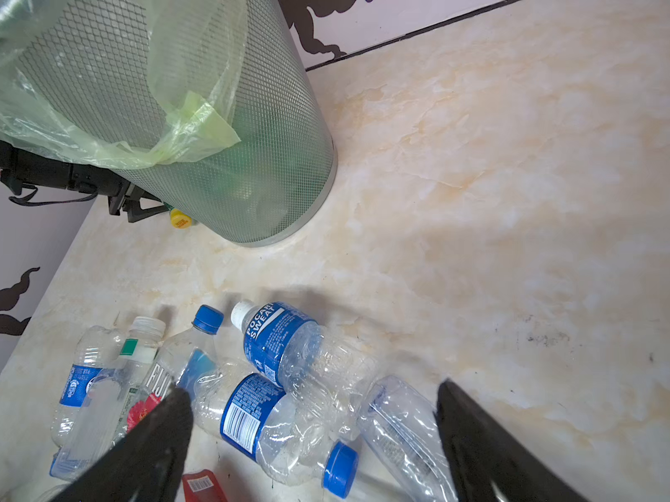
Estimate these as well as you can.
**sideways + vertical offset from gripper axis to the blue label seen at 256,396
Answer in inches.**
left: 1.9, down: 5.5

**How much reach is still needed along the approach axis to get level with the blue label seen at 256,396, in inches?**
4.0

